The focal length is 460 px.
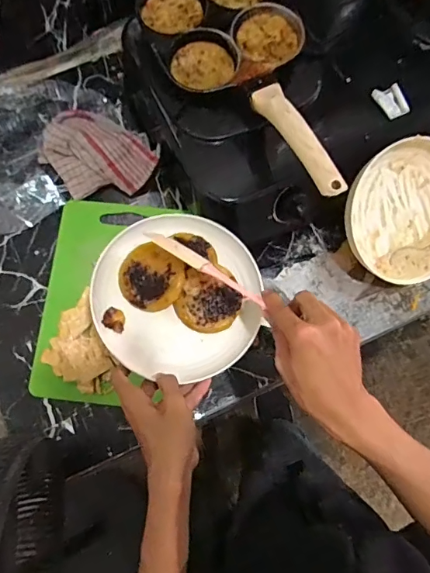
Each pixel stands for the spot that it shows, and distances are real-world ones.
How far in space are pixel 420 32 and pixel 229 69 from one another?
286 mm

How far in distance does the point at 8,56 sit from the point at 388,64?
561 millimetres

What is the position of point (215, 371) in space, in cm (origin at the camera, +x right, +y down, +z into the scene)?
(0.0, 9.6, 50.1)

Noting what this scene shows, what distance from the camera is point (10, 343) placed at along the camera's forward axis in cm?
61.9

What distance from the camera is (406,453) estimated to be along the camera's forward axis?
393mm

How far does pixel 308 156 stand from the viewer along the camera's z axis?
524 millimetres

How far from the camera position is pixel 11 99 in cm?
71.7

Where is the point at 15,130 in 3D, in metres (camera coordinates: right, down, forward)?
(-0.303, -0.233, 0.693)

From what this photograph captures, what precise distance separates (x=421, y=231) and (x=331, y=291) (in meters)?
0.155

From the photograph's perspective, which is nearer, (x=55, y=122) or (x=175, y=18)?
(x=175, y=18)

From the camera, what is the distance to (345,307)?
0.664 metres

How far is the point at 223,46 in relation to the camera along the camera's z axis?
60.4cm

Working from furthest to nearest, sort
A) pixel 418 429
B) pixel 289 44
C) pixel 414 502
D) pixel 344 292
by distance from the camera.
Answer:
1. pixel 418 429
2. pixel 344 292
3. pixel 289 44
4. pixel 414 502

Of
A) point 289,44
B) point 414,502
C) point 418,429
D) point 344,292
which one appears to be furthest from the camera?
point 418,429

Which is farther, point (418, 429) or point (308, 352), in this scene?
point (418, 429)

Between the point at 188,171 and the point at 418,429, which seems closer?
the point at 188,171

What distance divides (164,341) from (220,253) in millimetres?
122

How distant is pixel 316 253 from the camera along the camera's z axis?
0.690 metres

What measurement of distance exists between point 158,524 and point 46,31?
0.670m

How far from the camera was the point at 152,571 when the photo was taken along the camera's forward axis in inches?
14.54

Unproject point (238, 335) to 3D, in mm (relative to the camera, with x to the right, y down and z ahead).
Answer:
(26, 57, 518)

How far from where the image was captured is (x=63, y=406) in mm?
598

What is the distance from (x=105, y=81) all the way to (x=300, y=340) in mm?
570
